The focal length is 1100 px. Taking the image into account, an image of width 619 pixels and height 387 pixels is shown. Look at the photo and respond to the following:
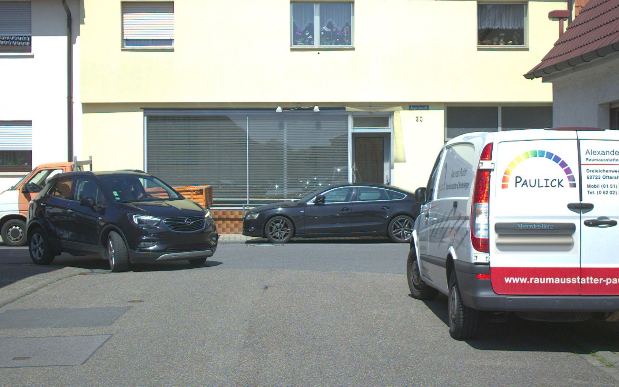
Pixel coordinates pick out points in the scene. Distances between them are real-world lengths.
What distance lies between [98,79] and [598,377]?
69.4 ft

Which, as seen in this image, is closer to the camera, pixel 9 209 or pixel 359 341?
pixel 359 341

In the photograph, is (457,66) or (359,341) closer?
(359,341)

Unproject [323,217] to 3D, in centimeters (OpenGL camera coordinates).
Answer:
(36, -63, -2510)

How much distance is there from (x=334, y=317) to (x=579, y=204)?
10.8 ft

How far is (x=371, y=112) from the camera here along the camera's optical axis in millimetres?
28066

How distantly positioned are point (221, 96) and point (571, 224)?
19.4 m

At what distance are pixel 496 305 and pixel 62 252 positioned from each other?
1207cm

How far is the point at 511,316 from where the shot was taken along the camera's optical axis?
31.8 feet

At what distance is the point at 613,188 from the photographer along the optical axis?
29.7 feet

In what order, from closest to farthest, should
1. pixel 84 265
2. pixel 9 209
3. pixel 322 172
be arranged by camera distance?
pixel 84 265, pixel 9 209, pixel 322 172

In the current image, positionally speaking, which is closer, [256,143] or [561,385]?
[561,385]

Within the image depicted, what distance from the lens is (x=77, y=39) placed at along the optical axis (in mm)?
27913

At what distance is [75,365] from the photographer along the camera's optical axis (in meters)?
8.78

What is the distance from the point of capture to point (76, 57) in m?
27.9

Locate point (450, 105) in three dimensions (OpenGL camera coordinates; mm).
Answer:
(3620, 2115, -27970)

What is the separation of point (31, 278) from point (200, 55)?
1259 cm

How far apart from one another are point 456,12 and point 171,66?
733 cm

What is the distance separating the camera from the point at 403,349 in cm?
954

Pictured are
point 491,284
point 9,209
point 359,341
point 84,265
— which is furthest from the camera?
point 9,209

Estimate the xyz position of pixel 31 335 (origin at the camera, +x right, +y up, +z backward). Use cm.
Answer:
(-264, -139, -1058)

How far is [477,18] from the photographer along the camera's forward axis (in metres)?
27.8

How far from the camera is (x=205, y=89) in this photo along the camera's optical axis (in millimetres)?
27796
